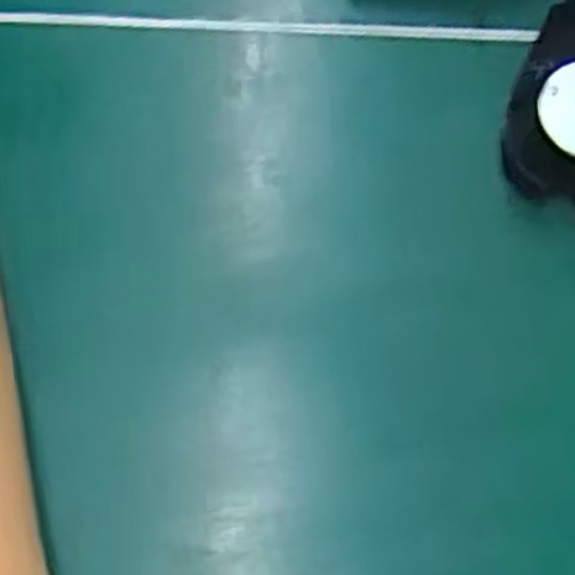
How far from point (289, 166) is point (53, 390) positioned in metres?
0.107

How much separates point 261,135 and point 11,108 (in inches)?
3.70

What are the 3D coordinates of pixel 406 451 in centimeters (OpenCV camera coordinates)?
(3.5, 4.9, 28.7)

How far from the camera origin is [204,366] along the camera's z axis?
0.301m

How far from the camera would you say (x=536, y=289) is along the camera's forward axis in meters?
0.311

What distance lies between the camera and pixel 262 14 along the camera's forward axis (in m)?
0.363

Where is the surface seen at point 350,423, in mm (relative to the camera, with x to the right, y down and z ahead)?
(19, 41, 293)

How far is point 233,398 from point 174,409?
1.8 centimetres

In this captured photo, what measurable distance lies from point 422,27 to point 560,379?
0.143 metres

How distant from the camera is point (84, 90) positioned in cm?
35.4

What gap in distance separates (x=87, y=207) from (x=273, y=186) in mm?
63

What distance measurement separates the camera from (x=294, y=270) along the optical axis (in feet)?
1.042

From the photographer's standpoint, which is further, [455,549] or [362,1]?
[362,1]

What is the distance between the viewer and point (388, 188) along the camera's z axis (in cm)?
32.5

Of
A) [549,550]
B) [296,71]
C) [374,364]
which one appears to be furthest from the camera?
[296,71]

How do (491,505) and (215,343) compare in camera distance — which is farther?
(215,343)

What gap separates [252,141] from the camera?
336 mm

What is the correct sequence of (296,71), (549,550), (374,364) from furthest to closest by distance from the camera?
(296,71), (374,364), (549,550)

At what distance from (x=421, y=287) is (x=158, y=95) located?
4.59 inches

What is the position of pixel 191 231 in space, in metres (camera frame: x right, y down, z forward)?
(-0.032, -0.018, 0.325)

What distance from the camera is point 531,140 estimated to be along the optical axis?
12.78 inches

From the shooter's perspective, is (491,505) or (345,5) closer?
(491,505)

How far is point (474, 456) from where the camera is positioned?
11.21 inches
